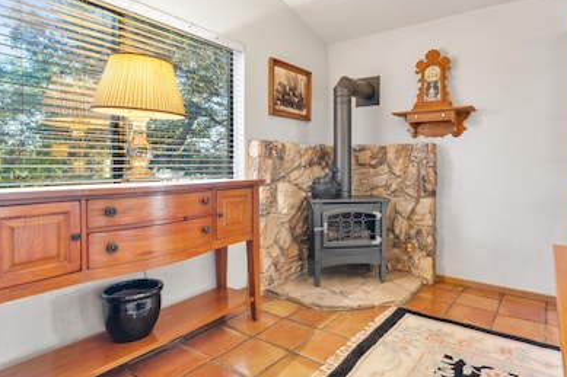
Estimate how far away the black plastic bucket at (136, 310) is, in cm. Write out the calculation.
Opposite edges: (133, 278), (133, 342)
Real span ~ 29.4 cm
Span in the image = 342 - 278 = 64 px
Focal length ~ 350 px
Depth = focal length * real span / span in the image = 350 * 29.4 / 64 = 160.8 cm
